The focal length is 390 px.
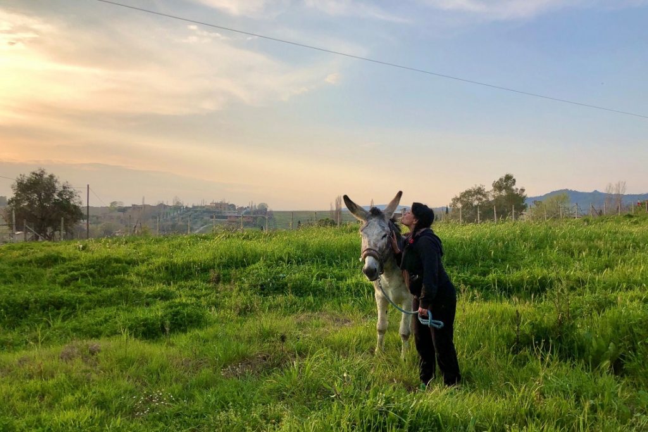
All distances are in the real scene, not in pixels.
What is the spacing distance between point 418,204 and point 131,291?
7.76m

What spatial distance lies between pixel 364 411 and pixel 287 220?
67.1 m

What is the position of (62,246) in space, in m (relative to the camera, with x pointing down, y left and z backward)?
(1.16, 9.84, -14.55)

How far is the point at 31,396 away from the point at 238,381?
2.37m

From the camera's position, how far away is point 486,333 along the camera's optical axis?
5684 millimetres

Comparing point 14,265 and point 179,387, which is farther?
point 14,265

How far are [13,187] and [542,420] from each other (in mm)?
40224

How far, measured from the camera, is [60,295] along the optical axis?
29.1 feet

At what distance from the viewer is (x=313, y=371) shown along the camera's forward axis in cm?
446

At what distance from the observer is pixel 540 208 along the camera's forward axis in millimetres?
38625

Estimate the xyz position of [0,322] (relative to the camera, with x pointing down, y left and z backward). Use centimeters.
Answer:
(217, 660, -789)

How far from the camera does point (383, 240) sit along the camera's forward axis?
483 cm

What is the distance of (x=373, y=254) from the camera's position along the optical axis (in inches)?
181

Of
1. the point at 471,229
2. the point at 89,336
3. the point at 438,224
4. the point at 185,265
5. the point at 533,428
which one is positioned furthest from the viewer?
the point at 438,224

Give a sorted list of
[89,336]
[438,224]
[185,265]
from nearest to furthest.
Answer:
[89,336] < [185,265] < [438,224]

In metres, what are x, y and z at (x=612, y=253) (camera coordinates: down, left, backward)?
(0.95, -7.25, -9.71)

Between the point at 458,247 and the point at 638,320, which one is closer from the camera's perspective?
the point at 638,320

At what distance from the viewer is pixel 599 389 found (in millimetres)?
4129

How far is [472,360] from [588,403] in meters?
1.48

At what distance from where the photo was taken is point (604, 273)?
8156 millimetres

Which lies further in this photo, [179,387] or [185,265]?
[185,265]

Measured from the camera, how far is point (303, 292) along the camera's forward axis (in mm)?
9211

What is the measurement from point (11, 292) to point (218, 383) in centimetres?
740
